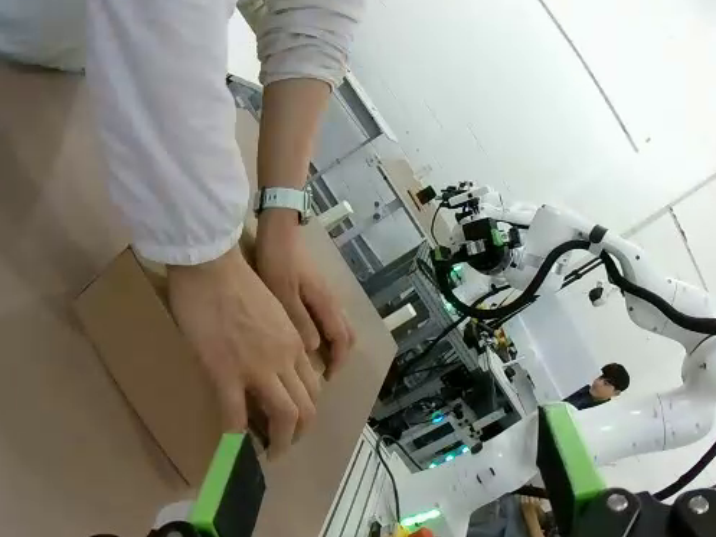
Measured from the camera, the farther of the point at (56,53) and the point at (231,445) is the point at (56,53).
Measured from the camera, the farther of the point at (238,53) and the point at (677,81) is the point at (677,81).
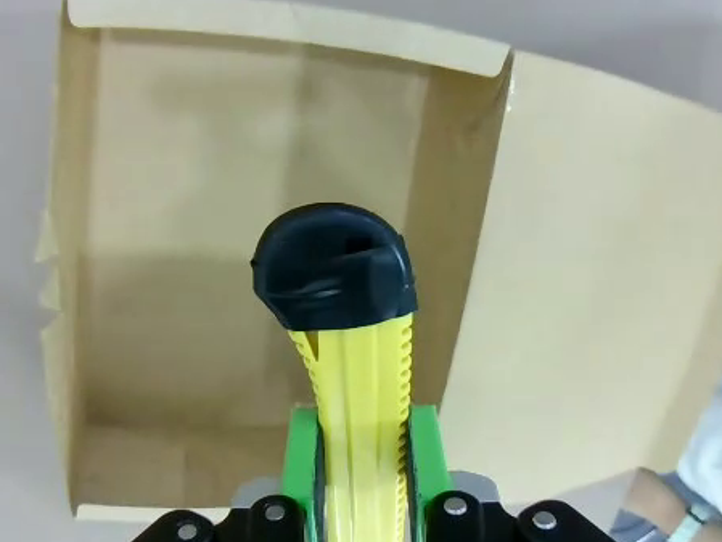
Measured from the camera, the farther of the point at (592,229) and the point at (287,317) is the point at (592,229).
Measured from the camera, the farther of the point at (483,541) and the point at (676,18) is the point at (676,18).
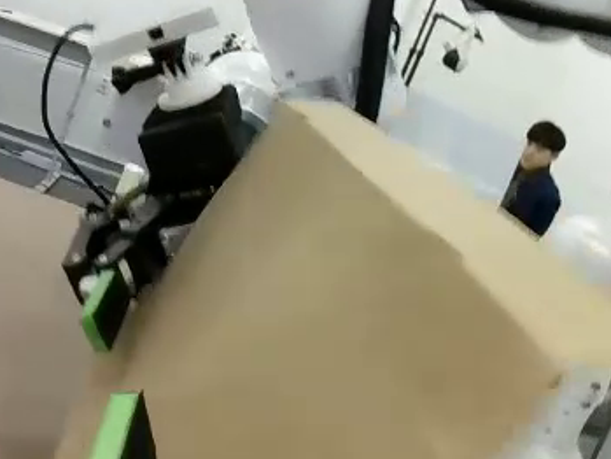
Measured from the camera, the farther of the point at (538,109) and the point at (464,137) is the point at (538,109).
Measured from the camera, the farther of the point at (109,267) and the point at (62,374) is the point at (62,374).
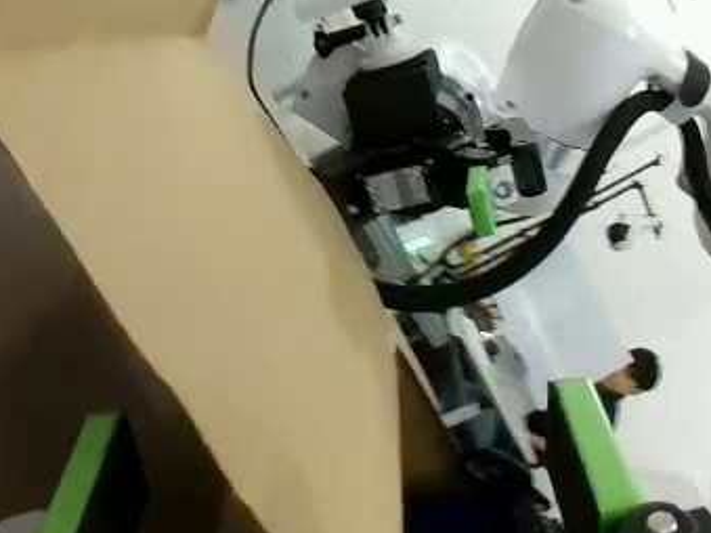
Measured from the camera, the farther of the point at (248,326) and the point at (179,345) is the point at (248,326).
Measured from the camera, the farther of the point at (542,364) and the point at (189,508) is the point at (542,364).
